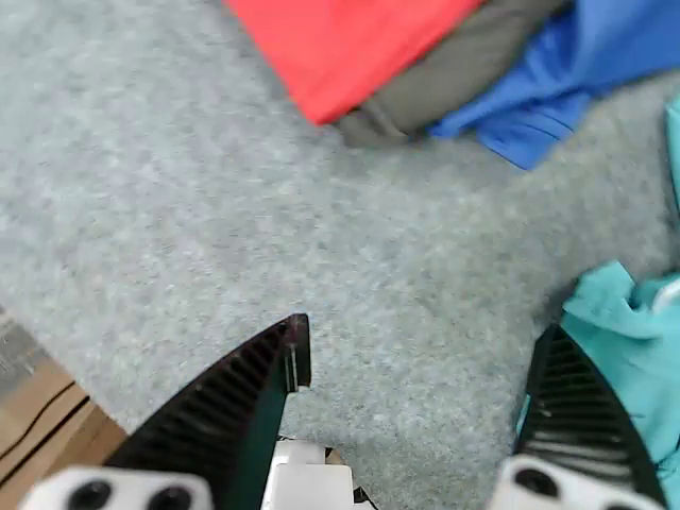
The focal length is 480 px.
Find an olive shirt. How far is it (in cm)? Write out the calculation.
Pixel: (457, 74)
Opposite edges: (436, 45), (477, 95)
Apparent size = sqrt((477 - 436)**2 + (95 - 45)**2) = 65 px
Physical size ~ 2.2 cm
Distance from the camera = focal length * physical size / apparent size = 480 * 2.2 / 65 = 16.2 cm
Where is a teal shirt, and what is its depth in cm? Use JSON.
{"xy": [638, 330], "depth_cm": 23.2}
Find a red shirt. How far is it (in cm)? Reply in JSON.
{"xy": [340, 44], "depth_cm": 17.5}
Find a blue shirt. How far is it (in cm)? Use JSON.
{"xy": [606, 64], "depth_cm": 17.7}
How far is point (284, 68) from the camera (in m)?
0.19
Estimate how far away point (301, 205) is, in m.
0.23
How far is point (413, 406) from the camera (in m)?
0.27
